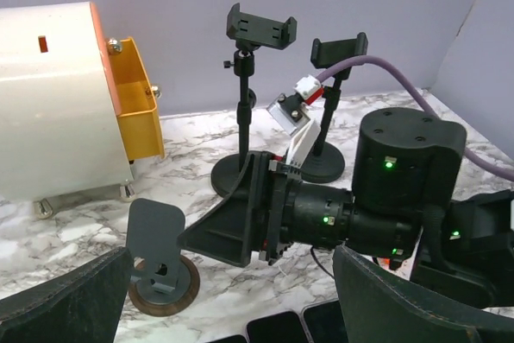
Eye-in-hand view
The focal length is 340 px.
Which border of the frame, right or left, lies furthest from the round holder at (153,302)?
right
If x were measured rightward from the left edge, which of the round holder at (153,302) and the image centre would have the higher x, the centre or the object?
the centre
